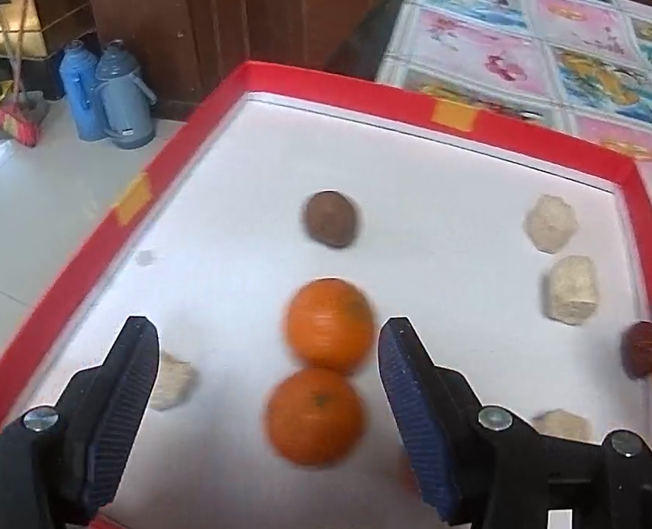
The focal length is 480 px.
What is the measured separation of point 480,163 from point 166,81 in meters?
1.484

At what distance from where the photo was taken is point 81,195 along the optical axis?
1356 millimetres

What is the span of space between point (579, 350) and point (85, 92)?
5.332 feet

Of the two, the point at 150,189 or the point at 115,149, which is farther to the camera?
the point at 115,149

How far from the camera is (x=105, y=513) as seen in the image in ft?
0.441

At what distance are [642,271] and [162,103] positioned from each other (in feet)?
5.383

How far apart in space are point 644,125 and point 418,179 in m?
0.250

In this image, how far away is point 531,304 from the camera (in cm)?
20.7

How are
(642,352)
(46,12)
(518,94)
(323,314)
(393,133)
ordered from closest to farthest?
(323,314) < (642,352) < (393,133) < (518,94) < (46,12)

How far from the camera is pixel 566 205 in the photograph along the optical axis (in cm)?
22.6

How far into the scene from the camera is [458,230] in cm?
23.3

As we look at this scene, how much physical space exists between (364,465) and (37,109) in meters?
1.991

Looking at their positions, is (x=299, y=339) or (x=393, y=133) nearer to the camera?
(x=299, y=339)

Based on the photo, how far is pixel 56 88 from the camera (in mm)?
1676

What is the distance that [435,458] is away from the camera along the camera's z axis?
79 millimetres

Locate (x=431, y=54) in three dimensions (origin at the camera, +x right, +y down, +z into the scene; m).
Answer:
(0.094, -0.176, 0.372)

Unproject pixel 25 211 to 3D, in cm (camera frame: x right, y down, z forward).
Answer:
(-96.1, -14.9, 130.6)

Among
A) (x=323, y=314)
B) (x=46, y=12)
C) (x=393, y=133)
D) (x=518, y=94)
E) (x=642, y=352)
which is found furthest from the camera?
(x=46, y=12)

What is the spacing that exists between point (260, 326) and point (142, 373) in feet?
0.291

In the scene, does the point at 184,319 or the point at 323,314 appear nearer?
the point at 323,314

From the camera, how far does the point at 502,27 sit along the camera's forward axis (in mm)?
441

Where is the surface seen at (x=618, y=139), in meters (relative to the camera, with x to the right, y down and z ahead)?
(0.234, -0.088, 0.315)

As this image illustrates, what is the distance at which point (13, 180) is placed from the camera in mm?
1403
